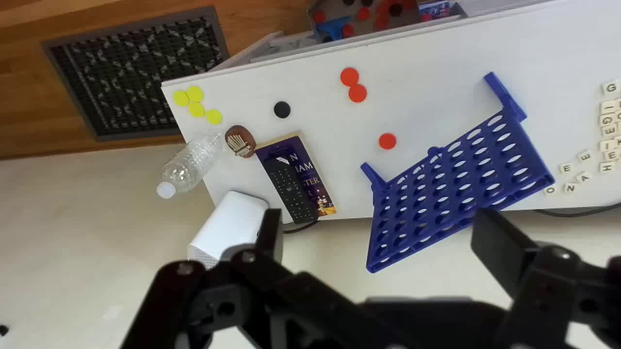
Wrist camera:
The spot at pixel <526, 94> closer than the spot at pixel <266, 227>? Answer: No.
What's the z-distance of the spot at pixel <587, 49> from the camera? Give it in millimetres. Answer: 508
Of the spot at pixel <32, 168> and the spot at pixel <86, 235>, which is a longer way from the camera? Answer: spot at pixel <32, 168>
Depth of the spot at pixel <243, 251> from the viewer? Give it in millimetres. Answer: 116
distance from the spot at pixel <86, 235> to the spot at pixel <243, 251>? Give it in millimetres. Answer: 1170
What is the true 3D distance from the spot at pixel <32, 168> to the spot at pixel <526, 94>? Give it in millimetres. Answer: 1880
Depth of the spot at pixel <121, 53> from the viewer? Give it in millimetres. Answer: 1436
